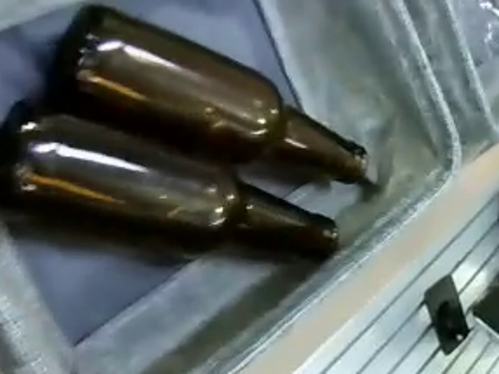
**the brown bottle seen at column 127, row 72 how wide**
0.050 metres

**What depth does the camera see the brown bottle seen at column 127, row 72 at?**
0.270 metres

